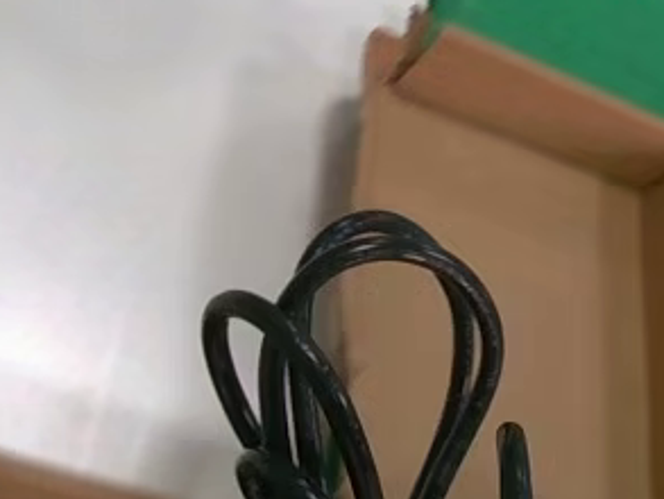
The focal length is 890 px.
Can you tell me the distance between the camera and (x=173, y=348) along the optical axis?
1.229 feet

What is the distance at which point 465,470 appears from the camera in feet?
1.308

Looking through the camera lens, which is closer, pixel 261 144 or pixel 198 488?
pixel 198 488

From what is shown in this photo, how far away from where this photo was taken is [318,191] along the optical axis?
427 mm

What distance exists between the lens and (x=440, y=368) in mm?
412

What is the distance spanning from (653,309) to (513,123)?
12.9cm

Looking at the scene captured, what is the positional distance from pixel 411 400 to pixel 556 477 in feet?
0.281

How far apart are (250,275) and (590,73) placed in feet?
0.859

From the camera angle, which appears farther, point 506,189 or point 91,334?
point 506,189

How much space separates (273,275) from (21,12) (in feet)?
0.515

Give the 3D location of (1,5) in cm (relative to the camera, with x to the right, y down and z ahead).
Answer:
(-14.0, -10.4, 40.4)

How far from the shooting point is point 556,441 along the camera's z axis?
425 mm

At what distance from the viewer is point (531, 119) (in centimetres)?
46.3

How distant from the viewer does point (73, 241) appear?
14.83 inches

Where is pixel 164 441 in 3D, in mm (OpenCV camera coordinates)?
(-65, 75, 360)

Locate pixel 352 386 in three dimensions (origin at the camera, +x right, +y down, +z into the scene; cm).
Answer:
(0.8, 5.3, 34.6)

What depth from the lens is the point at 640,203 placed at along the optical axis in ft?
1.656

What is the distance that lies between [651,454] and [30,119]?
13.22 inches

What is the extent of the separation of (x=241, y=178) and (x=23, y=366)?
0.124 metres

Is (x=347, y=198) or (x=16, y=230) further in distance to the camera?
(x=347, y=198)

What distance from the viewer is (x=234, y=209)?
1.340ft
